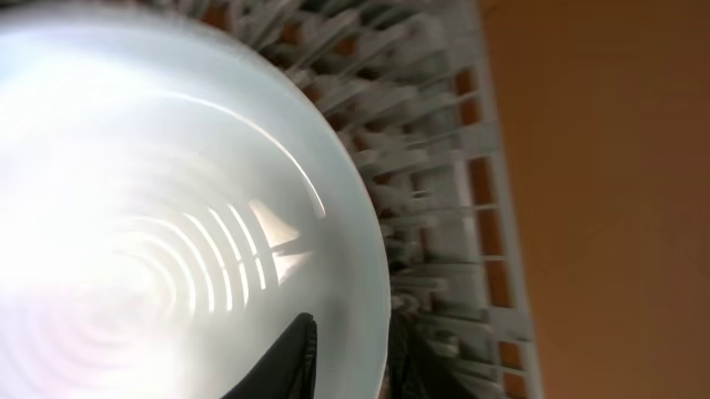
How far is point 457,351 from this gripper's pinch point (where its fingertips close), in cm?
32.8

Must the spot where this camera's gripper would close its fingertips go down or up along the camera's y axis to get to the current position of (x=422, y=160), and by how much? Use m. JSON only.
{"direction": "up", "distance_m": 0.077}

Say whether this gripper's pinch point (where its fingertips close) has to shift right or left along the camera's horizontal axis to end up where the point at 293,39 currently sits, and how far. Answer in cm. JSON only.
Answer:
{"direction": "left", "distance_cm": 5.1}

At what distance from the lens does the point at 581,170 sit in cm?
44.4

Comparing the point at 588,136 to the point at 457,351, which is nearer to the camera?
the point at 457,351

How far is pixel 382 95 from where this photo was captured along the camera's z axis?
366 mm

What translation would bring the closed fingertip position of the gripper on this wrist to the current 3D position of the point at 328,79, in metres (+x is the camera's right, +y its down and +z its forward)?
(-0.021, -0.147, 0.244)

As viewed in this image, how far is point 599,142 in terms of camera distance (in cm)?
43.0

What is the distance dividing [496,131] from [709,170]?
22.6 centimetres

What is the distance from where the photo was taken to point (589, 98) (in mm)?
434

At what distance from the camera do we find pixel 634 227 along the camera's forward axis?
41.3cm

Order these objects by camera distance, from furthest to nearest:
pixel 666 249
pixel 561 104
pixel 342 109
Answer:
pixel 561 104 → pixel 666 249 → pixel 342 109

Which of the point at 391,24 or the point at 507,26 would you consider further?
the point at 507,26

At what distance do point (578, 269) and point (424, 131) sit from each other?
0.27 m

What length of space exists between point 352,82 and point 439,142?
0.386 feet

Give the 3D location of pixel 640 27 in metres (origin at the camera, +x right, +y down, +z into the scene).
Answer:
(0.322, -0.191, 0.397)

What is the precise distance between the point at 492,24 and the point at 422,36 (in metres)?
0.18

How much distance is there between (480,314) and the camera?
375 mm

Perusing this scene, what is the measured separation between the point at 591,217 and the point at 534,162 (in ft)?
0.32

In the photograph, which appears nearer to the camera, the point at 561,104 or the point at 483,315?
the point at 483,315

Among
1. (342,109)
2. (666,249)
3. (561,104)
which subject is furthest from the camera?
(561,104)

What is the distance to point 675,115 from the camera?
384mm

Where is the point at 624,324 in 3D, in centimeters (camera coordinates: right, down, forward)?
(32.5, 15.0, 42.5)

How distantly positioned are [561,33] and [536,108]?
3.68 inches

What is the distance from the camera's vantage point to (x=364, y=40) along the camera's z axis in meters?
0.35

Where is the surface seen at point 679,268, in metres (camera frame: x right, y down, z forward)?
(0.358, 0.077, 0.389)

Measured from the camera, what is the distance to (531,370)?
33.8 centimetres
